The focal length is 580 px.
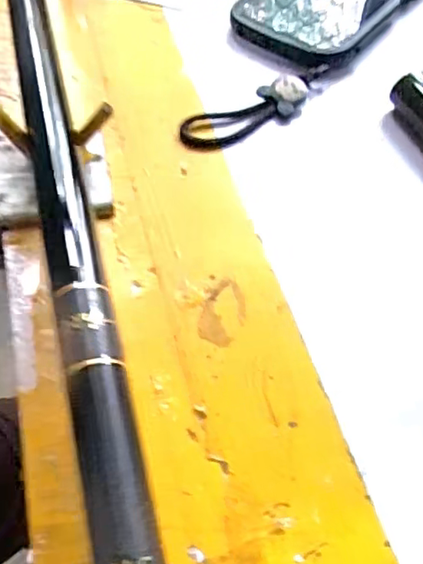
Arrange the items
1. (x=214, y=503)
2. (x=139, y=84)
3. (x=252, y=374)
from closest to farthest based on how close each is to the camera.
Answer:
1. (x=214, y=503)
2. (x=252, y=374)
3. (x=139, y=84)

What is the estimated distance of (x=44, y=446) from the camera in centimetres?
20.6

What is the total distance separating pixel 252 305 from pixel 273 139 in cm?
11.2

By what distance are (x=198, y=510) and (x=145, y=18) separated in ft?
1.004

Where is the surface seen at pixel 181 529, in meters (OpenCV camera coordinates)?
(-0.010, 0.081, 0.194)

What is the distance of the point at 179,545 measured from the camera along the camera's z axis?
0.191m

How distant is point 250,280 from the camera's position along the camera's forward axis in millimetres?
256

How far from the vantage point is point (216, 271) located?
0.258m

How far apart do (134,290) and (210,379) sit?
0.052 meters

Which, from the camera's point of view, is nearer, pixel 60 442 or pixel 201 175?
pixel 60 442

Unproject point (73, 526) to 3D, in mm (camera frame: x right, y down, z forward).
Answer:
(-46, 80, 192)

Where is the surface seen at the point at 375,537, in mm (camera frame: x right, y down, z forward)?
(53, 83, 197)

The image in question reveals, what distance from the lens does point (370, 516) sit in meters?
0.201

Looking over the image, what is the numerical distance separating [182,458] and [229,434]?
0.063ft

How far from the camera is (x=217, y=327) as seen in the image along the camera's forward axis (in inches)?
9.41

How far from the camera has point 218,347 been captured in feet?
0.768

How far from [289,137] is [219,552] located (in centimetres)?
21.5

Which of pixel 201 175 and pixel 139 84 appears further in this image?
pixel 139 84

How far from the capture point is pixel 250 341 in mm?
237

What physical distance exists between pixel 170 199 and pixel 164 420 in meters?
0.111

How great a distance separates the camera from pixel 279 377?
0.745ft

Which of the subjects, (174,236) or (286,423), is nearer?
(286,423)

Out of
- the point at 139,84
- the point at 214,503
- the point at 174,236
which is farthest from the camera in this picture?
the point at 139,84
